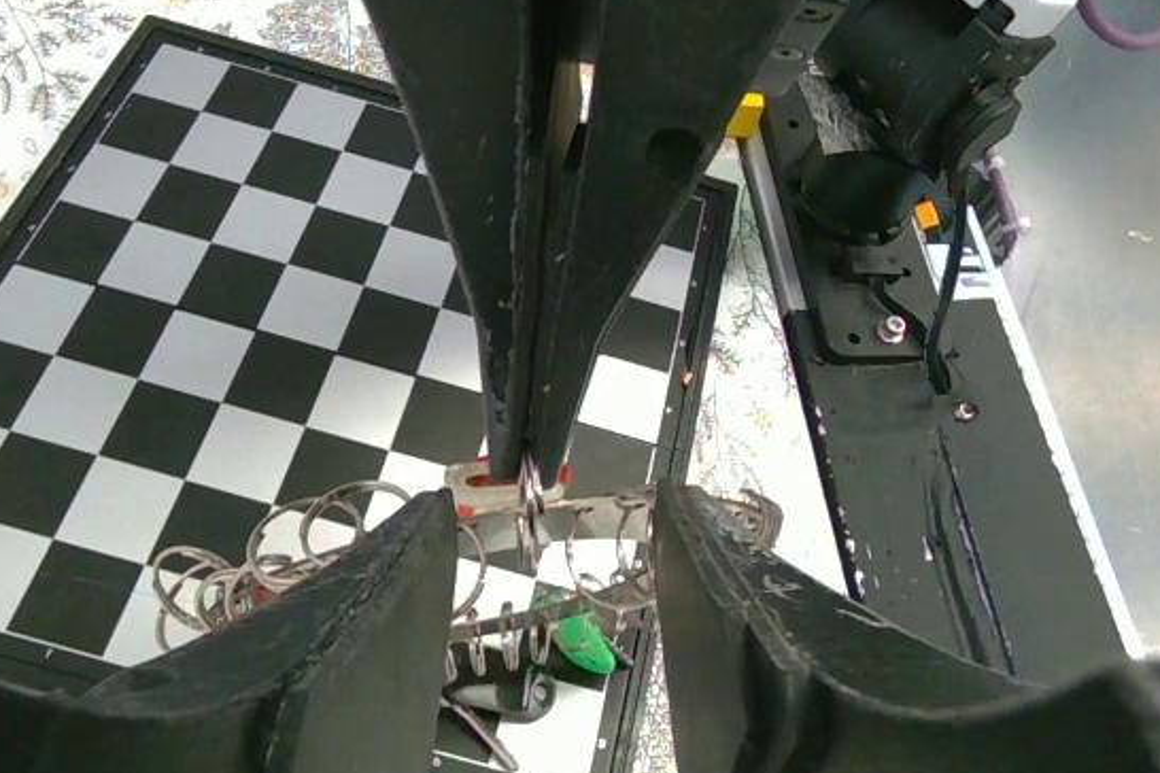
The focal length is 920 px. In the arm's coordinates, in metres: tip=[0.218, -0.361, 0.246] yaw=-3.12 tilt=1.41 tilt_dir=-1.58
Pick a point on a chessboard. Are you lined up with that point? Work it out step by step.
Chessboard: pixel (194, 357)
Spot straight below the gripper: (478, 734)
Offset right in the picture ~ -0.125 m
Offset up in the picture ~ 0.145 m
Picture right, in the arm's axes = (cos(yaw), sin(yaw)) = (cos(-3.12), sin(-3.12)) = (-1.000, -0.022)
Picture up, in the arm's axes = (-sin(yaw), cos(yaw)) = (0.022, -1.000)
Move = offset right * picture right + offset up * picture up = -0.125 * (-1.000, -0.022) + 0.145 * (0.022, -1.000) = (0.128, -0.142) m
New position = tip + move = (0.218, -0.361) + (0.128, -0.142) = (0.346, -0.503) m
Distance to move = sqrt(0.128**2 + (-0.142)**2) = 0.191 m
Lined up (within 0.02 m)? 0.191 >= 0.02, so no
